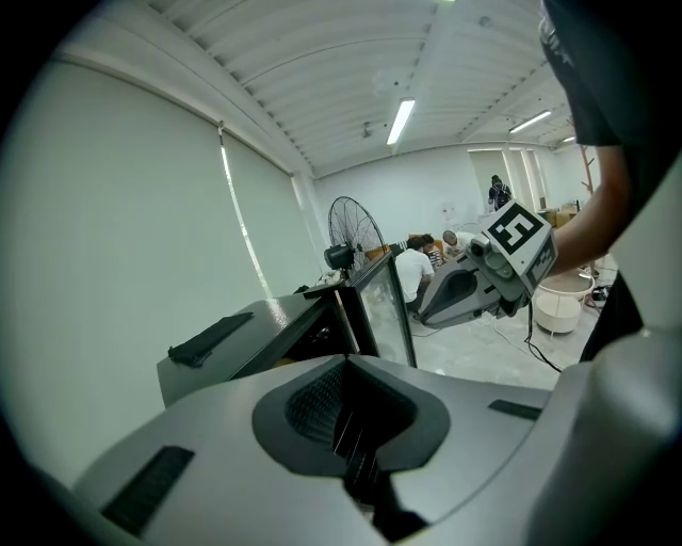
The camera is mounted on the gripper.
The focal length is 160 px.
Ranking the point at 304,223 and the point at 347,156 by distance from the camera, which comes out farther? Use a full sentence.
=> Of the two, the point at 304,223 and the point at 347,156, the farther is the point at 347,156.
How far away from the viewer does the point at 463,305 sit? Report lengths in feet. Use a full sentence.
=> From where the picture was taken, the point at 463,305 is about 0.6ft away.
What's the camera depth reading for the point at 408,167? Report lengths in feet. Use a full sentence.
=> Seen from the camera, the point at 408,167 lies at a depth of 10.5ft.
